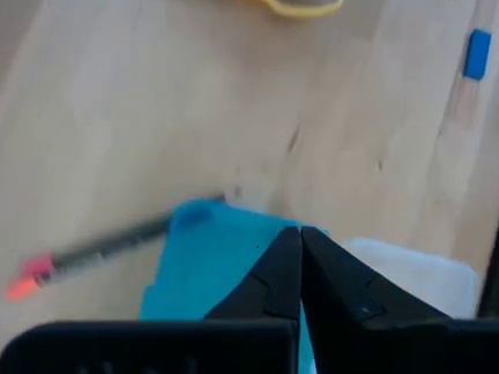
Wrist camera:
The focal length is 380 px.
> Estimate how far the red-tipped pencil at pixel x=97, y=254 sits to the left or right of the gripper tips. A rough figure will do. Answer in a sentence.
The TCP must translate sideways to align with the red-tipped pencil at pixel x=97, y=254, by 144 mm to the left.
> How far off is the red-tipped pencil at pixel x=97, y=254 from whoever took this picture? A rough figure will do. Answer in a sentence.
The scene depth at the red-tipped pencil at pixel x=97, y=254 is 301 mm.
